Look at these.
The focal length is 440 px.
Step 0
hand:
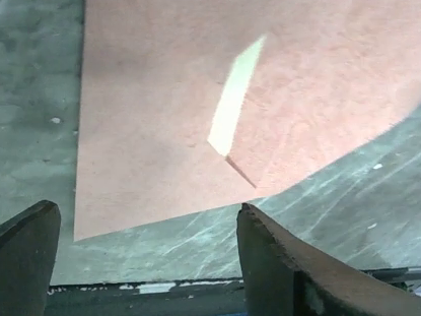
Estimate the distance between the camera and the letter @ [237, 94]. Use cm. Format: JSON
{"result_cm": 19.5}

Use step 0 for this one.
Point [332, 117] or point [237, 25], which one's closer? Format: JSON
{"result": "point [237, 25]"}

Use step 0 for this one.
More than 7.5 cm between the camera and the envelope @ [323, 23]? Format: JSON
{"result": true}

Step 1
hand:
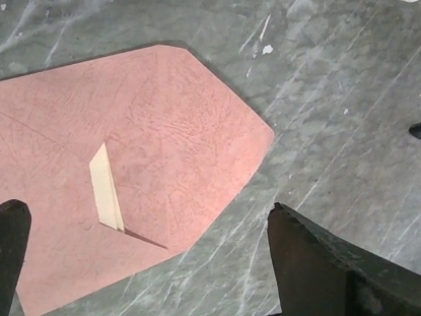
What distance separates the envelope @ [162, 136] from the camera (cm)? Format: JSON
{"result_cm": 27.3}

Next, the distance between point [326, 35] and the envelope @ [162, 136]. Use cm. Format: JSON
{"result_cm": 14.0}

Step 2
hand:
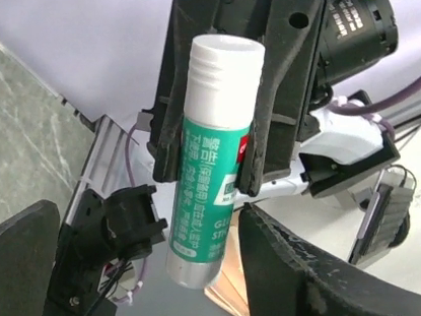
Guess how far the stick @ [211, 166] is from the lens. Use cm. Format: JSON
{"result_cm": 12.8}

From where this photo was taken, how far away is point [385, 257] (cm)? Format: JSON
{"result_cm": 139.6}

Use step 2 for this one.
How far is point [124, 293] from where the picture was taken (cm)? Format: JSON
{"result_cm": 64.6}

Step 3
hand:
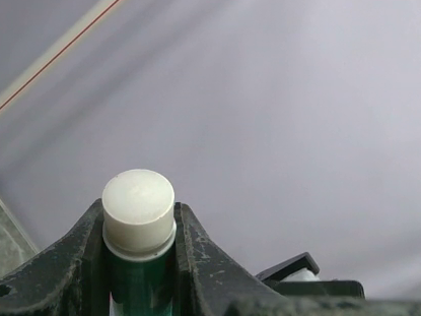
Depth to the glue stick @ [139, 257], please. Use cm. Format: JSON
{"result_cm": 11.5}

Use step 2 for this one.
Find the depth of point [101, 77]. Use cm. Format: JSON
{"result_cm": 77.5}

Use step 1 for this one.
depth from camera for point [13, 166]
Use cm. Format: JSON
{"result_cm": 22.6}

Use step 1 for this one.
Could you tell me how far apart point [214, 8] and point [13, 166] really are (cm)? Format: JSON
{"result_cm": 14.4}

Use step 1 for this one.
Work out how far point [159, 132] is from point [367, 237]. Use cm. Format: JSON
{"result_cm": 32.4}

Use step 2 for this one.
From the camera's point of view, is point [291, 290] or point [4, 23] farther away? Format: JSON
{"result": "point [4, 23]"}

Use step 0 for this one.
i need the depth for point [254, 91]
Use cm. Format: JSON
{"result_cm": 19.8}

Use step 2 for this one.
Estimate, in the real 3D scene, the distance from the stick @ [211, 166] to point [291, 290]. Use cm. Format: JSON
{"result_cm": 4.9}

